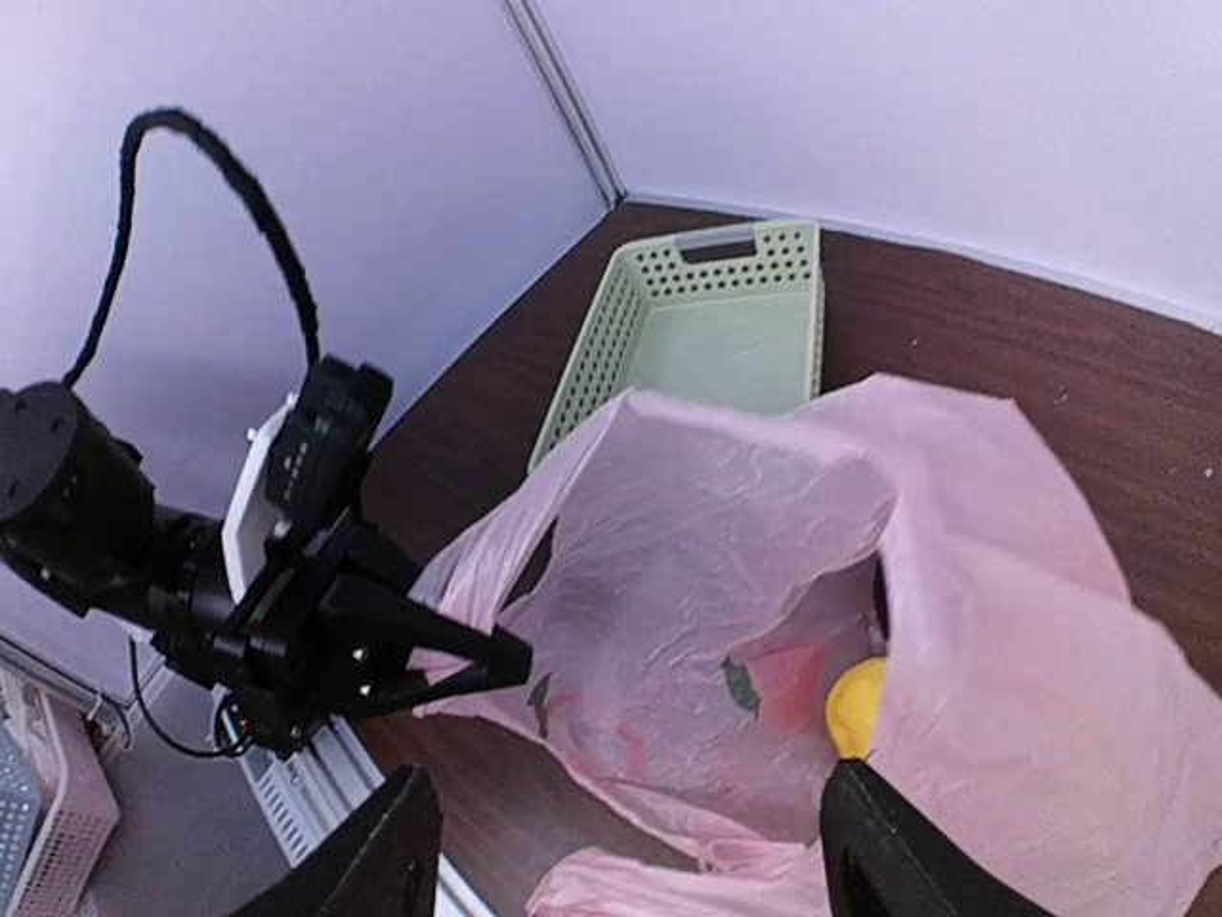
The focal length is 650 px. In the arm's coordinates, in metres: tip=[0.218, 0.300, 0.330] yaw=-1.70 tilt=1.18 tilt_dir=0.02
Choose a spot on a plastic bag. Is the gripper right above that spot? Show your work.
Plastic bag: pixel (694, 619)
Where the gripper would land: (829, 884)
Error right in the picture ≈ -0.036 m
Error up in the picture ≈ 0.130 m
Picture right, in the arm's axes = (cos(yaw), sin(yaw)) = (cos(-1.70), sin(-1.70)) = (-0.129, -0.992)
Picture up, in the arm's axes = (-sin(yaw), cos(yaw)) = (0.992, -0.129)
Move = error right × picture right + error up × picture up = -0.036 × (-0.129, -0.992) + 0.130 × (0.992, -0.129) = (0.134, 0.019) m
New position = tip + move = (0.218, 0.300) + (0.134, 0.019) = (0.352, 0.319) m
Distance to move = √(0.134² + 0.019²) = 0.135 m
Lined up (within 0.02 m)? 0.135 ≥ 0.02, so no
